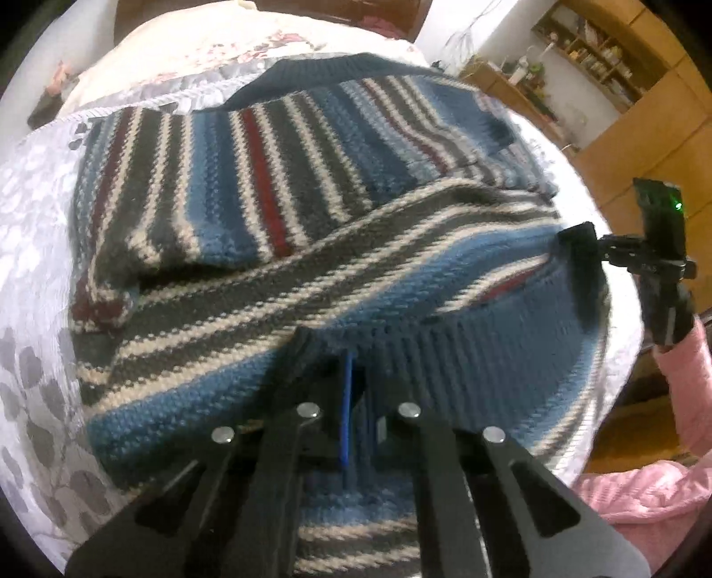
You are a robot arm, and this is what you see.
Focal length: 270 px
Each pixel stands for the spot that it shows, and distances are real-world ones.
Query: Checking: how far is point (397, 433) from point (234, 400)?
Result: Around 0.084 metres.
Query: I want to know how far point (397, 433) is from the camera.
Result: Around 0.078 metres.
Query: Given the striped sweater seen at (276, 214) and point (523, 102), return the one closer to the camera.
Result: The striped sweater seen at (276, 214).
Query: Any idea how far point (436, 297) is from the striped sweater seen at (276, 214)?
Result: Around 0.108 metres.
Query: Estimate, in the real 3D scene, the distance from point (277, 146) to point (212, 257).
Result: Around 0.105 metres.
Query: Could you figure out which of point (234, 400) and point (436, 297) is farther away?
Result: Point (436, 297).
